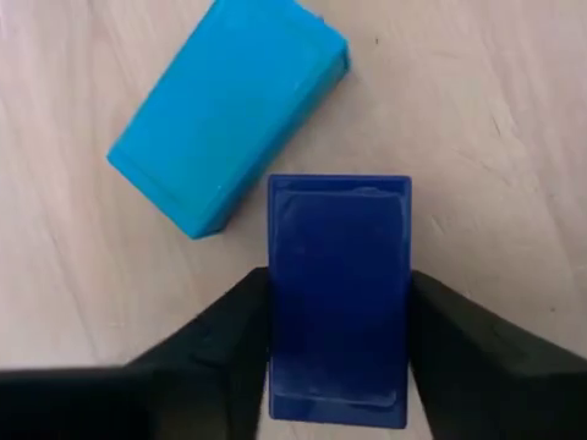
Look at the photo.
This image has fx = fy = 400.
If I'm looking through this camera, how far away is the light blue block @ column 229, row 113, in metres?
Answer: About 0.088 m
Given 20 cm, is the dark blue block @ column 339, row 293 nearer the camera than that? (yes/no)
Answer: Yes
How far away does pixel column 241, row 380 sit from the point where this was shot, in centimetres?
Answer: About 7.1 cm
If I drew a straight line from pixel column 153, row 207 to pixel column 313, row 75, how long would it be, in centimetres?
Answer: About 5.5 cm
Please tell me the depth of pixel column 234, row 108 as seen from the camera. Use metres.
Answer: About 0.088 m
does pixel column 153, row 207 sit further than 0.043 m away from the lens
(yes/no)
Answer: Yes
